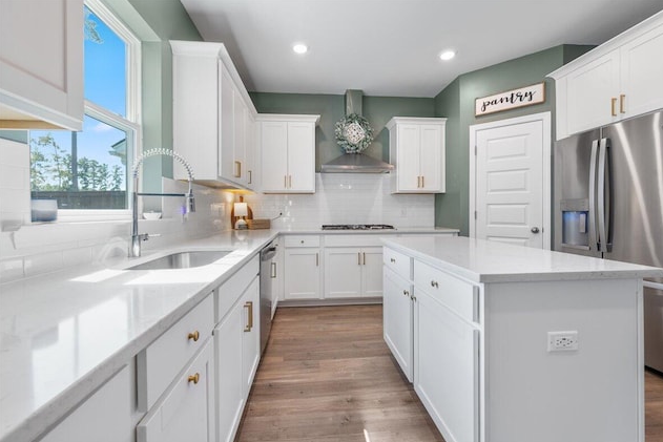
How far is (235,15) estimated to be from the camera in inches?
95.2

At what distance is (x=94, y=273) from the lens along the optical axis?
109cm

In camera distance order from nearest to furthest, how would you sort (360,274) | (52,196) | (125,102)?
(52,196) → (125,102) → (360,274)

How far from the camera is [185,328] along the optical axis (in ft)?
2.74

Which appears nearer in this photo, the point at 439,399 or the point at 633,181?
the point at 439,399

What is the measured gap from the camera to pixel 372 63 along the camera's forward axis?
325 centimetres

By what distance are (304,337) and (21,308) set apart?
2178mm

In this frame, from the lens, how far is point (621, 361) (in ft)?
3.60

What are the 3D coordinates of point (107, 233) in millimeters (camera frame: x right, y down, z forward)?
(-1112, 63, 1425)

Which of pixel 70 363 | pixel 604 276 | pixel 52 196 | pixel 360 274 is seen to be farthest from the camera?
pixel 360 274

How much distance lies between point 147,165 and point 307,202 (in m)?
2.25

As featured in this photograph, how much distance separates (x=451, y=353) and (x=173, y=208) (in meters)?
2.03

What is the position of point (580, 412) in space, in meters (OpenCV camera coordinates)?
(0.95, 0.73, 1.09)

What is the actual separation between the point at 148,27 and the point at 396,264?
7.45 feet

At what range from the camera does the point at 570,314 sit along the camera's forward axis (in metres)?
1.09

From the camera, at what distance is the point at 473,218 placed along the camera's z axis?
344 centimetres

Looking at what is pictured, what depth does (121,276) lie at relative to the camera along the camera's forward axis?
103 cm

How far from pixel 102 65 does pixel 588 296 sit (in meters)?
2.66

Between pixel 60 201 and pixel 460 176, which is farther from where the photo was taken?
pixel 460 176

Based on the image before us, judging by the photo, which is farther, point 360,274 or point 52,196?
point 360,274

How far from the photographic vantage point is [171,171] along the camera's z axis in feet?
7.11

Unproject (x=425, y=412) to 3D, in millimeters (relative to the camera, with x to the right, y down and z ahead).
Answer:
(544, 1110, 1662)

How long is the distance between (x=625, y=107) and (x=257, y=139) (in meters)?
3.53
